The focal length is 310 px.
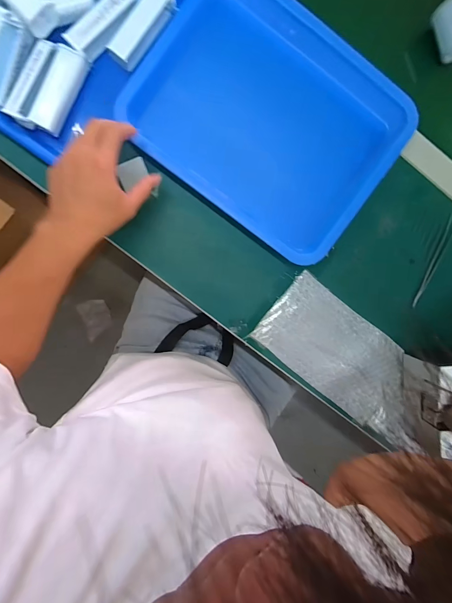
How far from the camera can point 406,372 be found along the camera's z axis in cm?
43.9

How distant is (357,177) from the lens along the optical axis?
0.418 m

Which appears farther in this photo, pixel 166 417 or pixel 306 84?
pixel 306 84

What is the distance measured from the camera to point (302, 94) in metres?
0.433

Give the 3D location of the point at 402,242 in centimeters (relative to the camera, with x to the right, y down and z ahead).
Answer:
(26.4, -8.8, 45.8)

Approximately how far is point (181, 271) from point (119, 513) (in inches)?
13.73

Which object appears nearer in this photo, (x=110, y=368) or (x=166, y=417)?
(x=166, y=417)

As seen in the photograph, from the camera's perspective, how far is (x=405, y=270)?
0.453 meters

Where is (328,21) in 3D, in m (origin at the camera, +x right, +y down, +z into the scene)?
(0.194, -0.529, 0.578)

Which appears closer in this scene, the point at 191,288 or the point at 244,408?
the point at 244,408

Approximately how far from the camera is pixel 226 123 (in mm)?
450

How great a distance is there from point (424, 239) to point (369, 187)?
11.4cm

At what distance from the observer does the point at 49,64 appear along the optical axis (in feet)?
1.247

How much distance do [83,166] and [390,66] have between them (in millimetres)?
545

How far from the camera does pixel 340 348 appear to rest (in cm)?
45.0

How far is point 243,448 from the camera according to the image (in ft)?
1.072

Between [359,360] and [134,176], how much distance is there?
40.3 cm

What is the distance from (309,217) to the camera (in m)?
0.433

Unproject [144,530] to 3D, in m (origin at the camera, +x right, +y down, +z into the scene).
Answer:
(-0.054, 0.150, 0.200)

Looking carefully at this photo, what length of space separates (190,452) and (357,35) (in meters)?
0.723

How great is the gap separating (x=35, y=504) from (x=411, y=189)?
1.798 feet
